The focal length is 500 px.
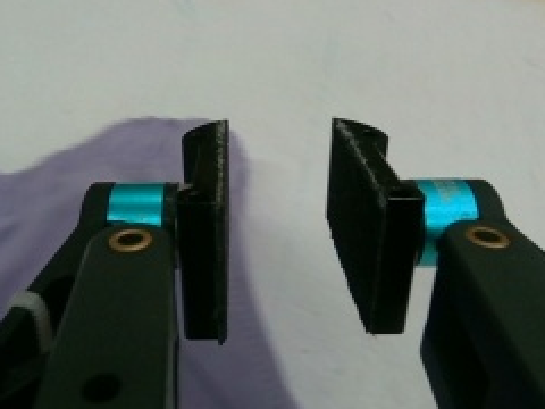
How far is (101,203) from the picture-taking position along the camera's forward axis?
0.283 ft

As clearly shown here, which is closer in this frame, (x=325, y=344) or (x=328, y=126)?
(x=325, y=344)

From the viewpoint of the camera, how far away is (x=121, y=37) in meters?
0.252

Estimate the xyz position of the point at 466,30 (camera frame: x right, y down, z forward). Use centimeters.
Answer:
(9.5, -8.6, 24.7)

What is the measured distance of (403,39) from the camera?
0.803ft

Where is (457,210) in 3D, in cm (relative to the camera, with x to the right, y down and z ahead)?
(3.1, 0.1, 8.6)

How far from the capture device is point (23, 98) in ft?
0.760

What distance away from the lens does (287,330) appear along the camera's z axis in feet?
0.564

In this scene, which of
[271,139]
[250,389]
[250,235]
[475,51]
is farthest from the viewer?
[475,51]

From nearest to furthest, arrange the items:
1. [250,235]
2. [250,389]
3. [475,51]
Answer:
[250,389]
[250,235]
[475,51]

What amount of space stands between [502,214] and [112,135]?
0.176 metres

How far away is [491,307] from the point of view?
0.212ft

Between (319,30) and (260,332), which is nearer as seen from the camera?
(260,332)

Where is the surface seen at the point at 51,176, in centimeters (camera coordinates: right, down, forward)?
(-9.6, -1.2, 20.7)

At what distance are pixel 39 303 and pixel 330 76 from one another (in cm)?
18.9

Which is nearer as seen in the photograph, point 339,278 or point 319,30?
point 339,278

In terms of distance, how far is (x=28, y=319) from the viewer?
0.068m

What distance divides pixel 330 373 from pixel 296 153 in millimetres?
90

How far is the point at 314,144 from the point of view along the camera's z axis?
0.699ft

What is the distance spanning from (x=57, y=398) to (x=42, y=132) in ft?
0.647

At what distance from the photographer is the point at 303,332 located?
0.563 ft

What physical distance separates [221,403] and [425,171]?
0.391 feet

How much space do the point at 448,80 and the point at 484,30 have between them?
4.0cm
